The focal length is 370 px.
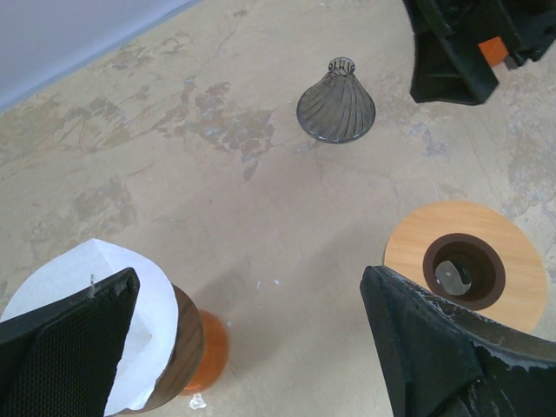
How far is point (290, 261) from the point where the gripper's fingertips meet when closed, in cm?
29.9

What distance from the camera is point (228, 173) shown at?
1.634 ft

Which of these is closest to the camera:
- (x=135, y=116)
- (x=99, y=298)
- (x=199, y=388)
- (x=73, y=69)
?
(x=99, y=298)

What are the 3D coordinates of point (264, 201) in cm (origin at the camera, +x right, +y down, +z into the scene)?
(-1.7, -0.8, 47.8)

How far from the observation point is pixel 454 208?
30.6cm

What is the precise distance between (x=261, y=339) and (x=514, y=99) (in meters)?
0.470

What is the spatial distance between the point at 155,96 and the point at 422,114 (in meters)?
0.389

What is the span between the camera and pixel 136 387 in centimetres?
19.6

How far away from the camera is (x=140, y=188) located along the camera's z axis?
0.498 metres

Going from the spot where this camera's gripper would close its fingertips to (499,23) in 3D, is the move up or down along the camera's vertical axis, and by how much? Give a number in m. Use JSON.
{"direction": "up", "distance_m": 0.133}

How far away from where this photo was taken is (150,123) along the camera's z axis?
54.0 centimetres

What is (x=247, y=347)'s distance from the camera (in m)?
0.407

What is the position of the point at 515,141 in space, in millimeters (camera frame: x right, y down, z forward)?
(314, -89, 491)

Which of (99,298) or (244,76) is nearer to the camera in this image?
(99,298)

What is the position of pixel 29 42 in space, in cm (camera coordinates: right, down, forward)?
(-37.4, -25.1, 55.8)

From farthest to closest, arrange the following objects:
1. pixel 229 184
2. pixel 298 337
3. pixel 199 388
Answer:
pixel 229 184 → pixel 298 337 → pixel 199 388

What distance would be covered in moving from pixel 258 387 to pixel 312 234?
180mm

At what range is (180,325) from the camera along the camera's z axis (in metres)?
0.282

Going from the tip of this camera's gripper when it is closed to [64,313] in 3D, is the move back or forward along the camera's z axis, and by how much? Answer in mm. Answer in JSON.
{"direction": "back", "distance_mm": 51}

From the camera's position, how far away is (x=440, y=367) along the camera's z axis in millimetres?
93

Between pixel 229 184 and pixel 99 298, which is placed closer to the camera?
pixel 99 298

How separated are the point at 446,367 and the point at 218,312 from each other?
362 millimetres

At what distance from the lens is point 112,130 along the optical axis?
21.26 inches

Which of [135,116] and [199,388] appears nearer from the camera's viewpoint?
[199,388]

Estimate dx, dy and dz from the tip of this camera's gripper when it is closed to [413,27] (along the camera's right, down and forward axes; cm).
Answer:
(9.5, -14.2, 9.0)

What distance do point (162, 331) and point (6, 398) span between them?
0.139m

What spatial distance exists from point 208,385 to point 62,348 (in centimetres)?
32.9
